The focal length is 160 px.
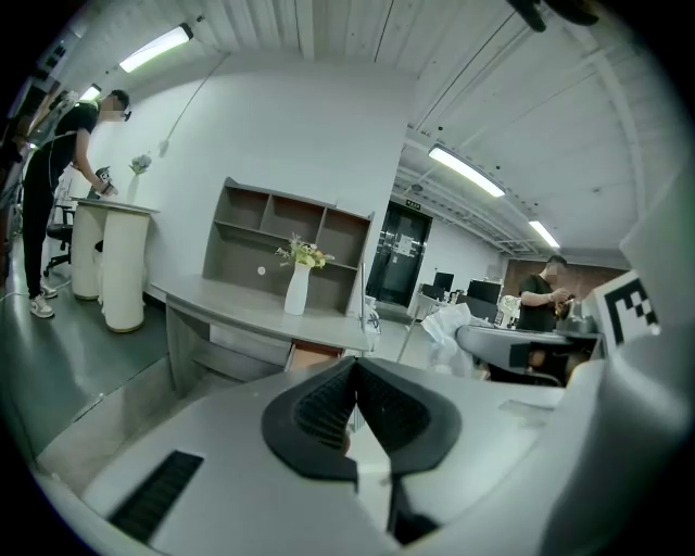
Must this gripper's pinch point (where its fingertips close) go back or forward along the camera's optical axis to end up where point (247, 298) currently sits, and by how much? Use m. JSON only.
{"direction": "forward", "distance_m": 0.633}

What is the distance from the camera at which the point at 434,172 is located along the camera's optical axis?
92.05 inches

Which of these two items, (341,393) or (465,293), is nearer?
(341,393)

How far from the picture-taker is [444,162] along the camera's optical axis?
4.972ft

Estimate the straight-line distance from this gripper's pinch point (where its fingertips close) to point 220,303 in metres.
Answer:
0.725

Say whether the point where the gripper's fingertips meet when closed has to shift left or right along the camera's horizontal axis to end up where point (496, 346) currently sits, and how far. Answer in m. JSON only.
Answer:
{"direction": "right", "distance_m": 0.117}

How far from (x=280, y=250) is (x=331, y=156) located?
70.3 cm

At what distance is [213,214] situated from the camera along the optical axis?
2.808 feet

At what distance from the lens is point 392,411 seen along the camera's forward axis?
0.225 feet

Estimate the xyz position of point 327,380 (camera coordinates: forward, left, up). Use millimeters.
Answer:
(75, 11, -53)

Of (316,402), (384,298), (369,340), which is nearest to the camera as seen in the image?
(316,402)

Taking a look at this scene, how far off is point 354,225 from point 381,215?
18.8 centimetres

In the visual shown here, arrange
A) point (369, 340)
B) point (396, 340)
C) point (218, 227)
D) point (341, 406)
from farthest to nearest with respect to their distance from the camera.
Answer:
point (396, 340) → point (369, 340) → point (218, 227) → point (341, 406)

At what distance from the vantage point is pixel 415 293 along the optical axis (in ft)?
12.670

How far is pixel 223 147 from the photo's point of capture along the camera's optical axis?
0.803 metres

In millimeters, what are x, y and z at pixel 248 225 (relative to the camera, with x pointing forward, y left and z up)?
(885, 620, 313)

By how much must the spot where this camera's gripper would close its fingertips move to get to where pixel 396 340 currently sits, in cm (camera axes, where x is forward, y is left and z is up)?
(248.6, -78.4, -102.5)

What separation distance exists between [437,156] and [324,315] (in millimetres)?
2027

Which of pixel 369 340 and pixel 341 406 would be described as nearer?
pixel 341 406

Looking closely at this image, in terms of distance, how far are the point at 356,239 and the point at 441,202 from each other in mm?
3391

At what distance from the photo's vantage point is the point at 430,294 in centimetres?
326.2

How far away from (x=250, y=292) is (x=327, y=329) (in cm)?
51.0

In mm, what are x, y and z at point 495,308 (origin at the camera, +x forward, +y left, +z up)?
(1704, -1903, -425)

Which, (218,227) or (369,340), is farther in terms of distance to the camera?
(369,340)

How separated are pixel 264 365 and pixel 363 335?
63.5 cm

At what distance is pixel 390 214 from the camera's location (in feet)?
12.174

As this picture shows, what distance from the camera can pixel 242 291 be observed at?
0.809 metres
